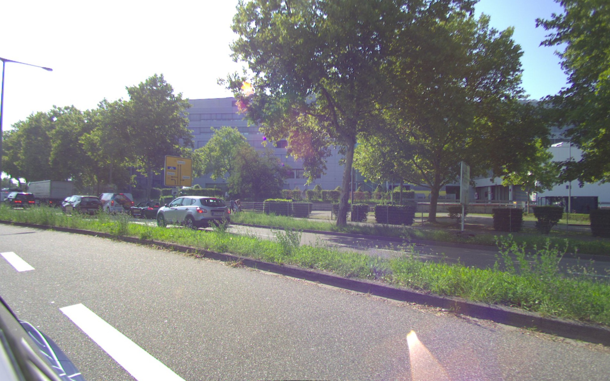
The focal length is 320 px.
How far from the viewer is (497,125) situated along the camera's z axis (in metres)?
20.4

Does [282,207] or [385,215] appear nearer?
[385,215]

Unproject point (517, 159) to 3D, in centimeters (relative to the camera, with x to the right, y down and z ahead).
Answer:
(1231, -166, 1797)

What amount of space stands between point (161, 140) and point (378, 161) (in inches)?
915

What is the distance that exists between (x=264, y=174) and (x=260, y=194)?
25.2 ft

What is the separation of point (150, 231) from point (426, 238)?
32.1ft

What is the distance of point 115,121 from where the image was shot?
2945 centimetres

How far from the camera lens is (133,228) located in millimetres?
11320

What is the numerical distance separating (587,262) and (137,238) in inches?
494

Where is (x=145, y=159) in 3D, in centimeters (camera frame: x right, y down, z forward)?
(-1709, -321, 3506)

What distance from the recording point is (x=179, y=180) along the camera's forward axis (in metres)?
29.1

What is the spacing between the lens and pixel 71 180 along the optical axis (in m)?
51.2

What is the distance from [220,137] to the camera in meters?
59.3

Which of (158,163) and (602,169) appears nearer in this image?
(602,169)

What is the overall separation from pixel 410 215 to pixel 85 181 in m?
51.9

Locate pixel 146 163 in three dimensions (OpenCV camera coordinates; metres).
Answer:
(-15.99, -2.57, 33.05)

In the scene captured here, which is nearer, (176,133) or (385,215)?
(385,215)

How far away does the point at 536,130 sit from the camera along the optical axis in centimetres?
1840

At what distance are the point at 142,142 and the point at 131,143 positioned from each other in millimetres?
4675

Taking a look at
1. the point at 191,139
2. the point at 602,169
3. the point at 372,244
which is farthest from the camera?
the point at 191,139

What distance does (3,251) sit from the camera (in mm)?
8536

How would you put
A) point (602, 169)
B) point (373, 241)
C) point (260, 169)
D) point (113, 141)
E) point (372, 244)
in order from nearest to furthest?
point (372, 244), point (373, 241), point (602, 169), point (113, 141), point (260, 169)

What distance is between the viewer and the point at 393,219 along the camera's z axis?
75.0ft
